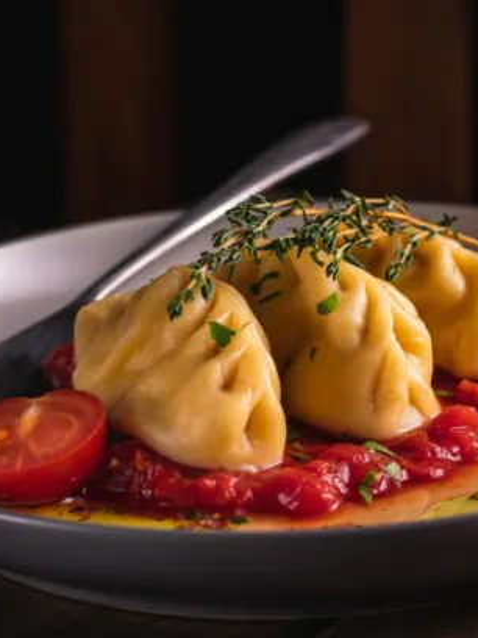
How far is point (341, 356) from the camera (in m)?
0.59
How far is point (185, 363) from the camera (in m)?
0.57
